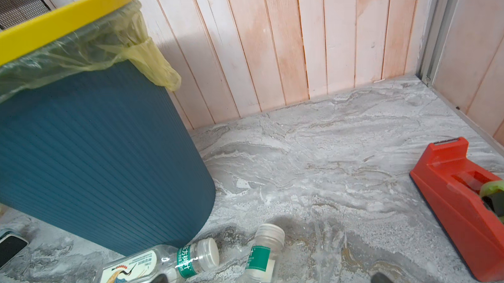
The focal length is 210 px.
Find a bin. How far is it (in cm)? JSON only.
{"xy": [92, 160], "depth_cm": 20.9}
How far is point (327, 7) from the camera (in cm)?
44.6
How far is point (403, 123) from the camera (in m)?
0.410
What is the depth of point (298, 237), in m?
0.317
